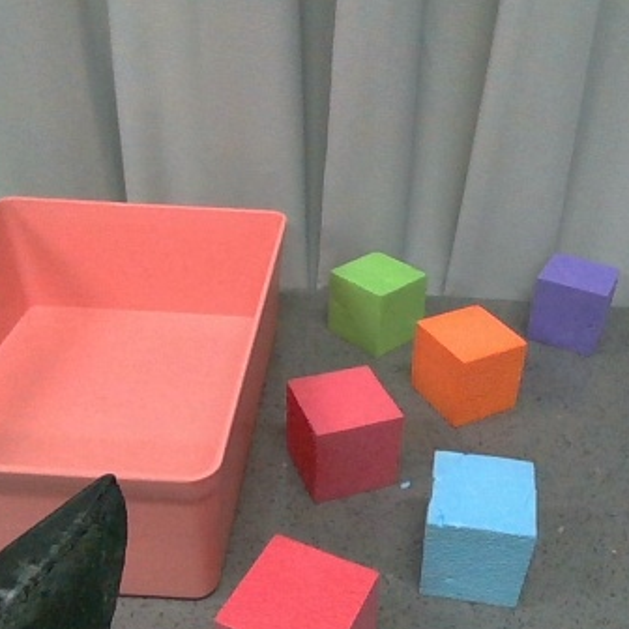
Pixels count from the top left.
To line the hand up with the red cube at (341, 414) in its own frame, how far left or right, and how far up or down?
2.2 cm to the left, 19.3 cm down
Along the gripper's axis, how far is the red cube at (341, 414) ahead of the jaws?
31.9 cm
